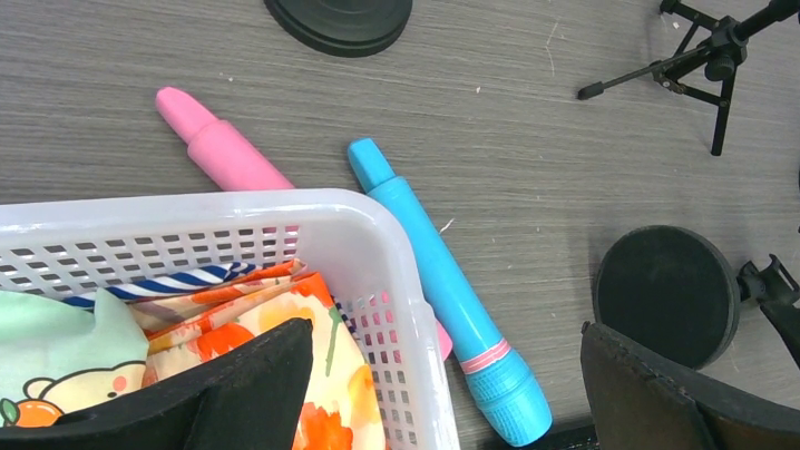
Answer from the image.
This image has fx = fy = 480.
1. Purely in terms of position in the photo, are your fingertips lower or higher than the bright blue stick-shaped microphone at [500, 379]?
higher
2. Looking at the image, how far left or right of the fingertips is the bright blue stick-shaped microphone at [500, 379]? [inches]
right 1.3 in
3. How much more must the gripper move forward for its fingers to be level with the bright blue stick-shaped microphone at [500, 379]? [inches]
around 2.6 in
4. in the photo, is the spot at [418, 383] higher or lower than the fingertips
lower
